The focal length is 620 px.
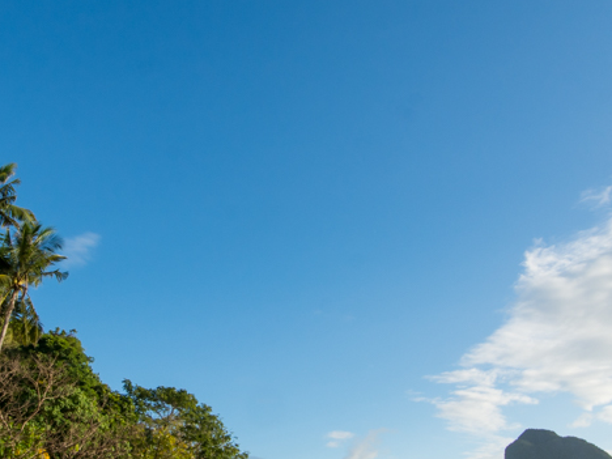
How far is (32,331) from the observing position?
1103 inches

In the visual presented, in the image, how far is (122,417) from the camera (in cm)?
3127

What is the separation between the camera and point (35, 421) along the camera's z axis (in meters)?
20.9

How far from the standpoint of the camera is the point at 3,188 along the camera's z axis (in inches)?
883

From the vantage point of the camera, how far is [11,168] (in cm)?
2252

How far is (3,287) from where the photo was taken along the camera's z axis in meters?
25.1

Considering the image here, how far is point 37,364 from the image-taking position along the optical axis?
85.1 ft

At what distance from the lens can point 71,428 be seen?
20.8 metres
